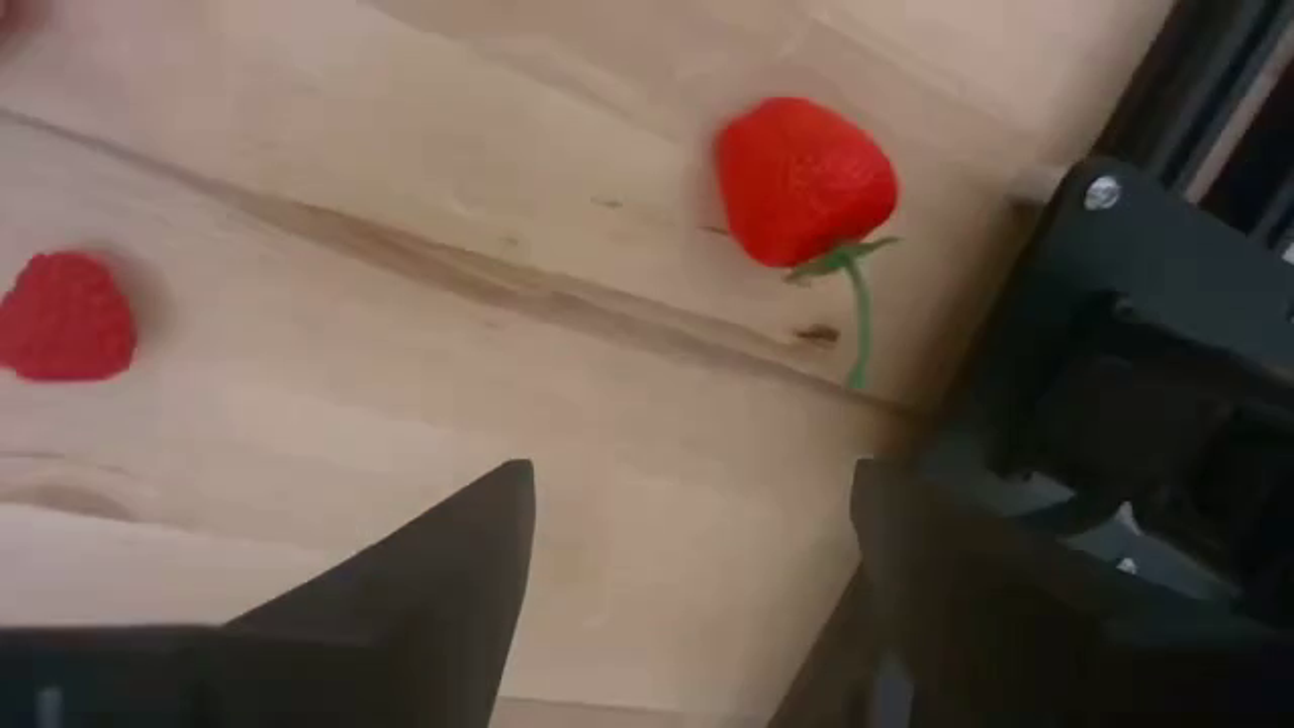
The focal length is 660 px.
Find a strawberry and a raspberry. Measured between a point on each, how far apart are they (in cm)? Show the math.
Strawberry: at (805, 180), depth ~ 15.0 cm
Raspberry: at (67, 320), depth ~ 13.9 cm
Offset across the image ~ 16.4 cm
Depth offset = 15.0 - 13.9 = 1.1 cm
Straight-line distance = sqrt(offset across the image**2 + depth offset**2) = sqrt(16.4**2 + 1.1**2) = 16.4 cm
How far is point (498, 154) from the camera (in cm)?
16.1
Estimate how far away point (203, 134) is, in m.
0.144
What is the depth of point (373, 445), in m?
0.181
